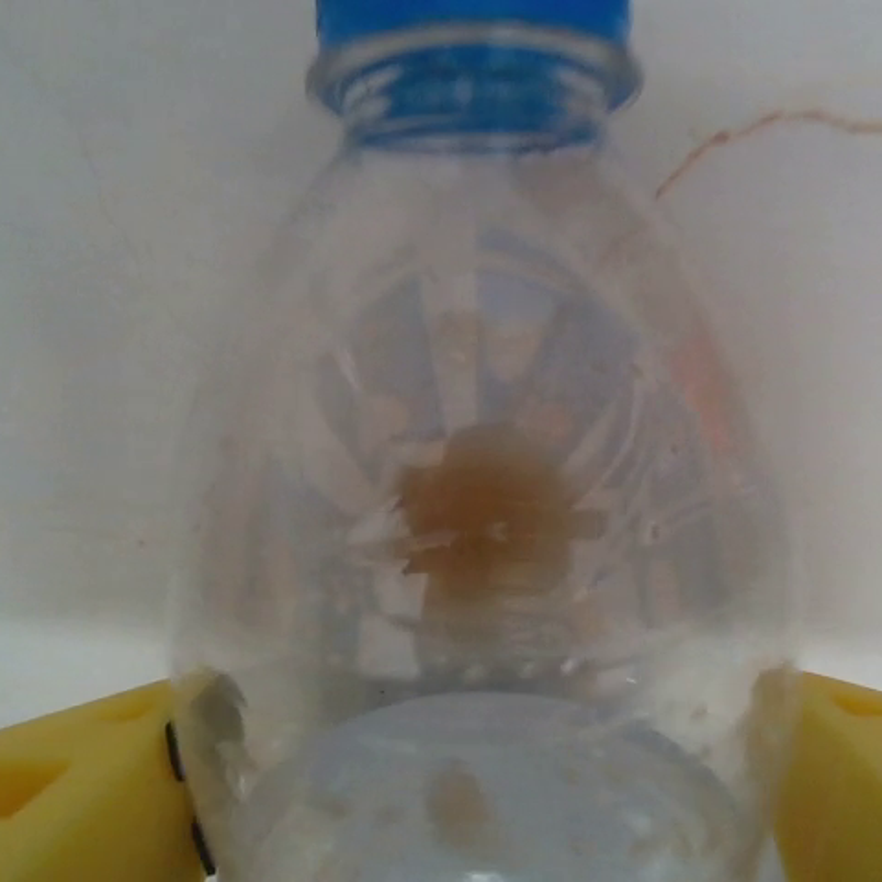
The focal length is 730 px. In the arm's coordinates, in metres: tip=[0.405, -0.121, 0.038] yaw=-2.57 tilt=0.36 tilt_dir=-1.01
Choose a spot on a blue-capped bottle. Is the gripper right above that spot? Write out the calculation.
Blue-capped bottle: at (480, 554)
Where the gripper would land: (491, 660)
Offset right in the image: about -0.001 m
Offset up in the image: about 0.017 m
Image right, in the arm's axes = (cos(yaw), sin(yaw)) = (cos(-2.57), sin(-2.57)) = (-0.841, -0.541)
Image up, in the arm's axes = (-sin(yaw), cos(yaw)) = (0.541, -0.841)
Move = offset right * image right + offset up * image up = -0.001 * (-0.841, -0.541) + 0.017 * (0.541, -0.841) = (0.010, -0.014) m
Target = tip + move = (0.405, -0.121) + (0.010, -0.014) = (0.415, -0.135) m
Distance to move = sqrt(0.010^2 + (-0.014)^2) = 0.017 m
Lined up (within 0.02 m)? 0.017 < 0.02, so yes
